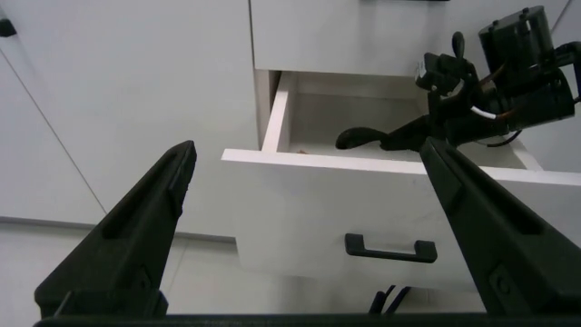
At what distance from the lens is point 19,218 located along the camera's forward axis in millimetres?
738

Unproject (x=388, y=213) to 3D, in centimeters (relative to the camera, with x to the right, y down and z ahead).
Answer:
(9.8, 4.6, 31.4)

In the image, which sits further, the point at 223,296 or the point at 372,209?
the point at 223,296

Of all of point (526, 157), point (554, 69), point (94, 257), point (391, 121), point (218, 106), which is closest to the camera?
point (94, 257)

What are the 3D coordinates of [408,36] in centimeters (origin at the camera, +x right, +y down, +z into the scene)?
(14.5, -16.6, 37.9)

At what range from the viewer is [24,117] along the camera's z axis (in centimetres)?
49.5

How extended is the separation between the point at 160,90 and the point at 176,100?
0.026 meters

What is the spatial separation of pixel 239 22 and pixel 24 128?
1.401ft

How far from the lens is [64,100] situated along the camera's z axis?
1.540 ft

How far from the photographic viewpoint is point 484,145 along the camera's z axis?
41.3cm

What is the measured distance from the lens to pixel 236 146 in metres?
0.502

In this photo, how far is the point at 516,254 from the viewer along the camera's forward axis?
7.7 cm

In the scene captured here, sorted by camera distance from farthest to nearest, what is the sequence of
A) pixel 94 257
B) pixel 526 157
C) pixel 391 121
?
pixel 391 121 > pixel 526 157 > pixel 94 257

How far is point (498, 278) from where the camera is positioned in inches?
3.32

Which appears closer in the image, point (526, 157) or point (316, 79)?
point (526, 157)

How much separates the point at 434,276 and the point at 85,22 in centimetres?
56.2

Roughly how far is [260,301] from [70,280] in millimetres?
645

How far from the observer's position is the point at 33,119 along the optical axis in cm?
49.7

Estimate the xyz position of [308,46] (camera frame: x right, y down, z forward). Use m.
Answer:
(0.019, -0.159, 0.394)

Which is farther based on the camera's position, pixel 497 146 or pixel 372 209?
pixel 497 146

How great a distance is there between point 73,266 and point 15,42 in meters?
0.521

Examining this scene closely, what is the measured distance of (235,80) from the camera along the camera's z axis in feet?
1.409

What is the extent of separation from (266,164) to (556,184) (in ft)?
0.826
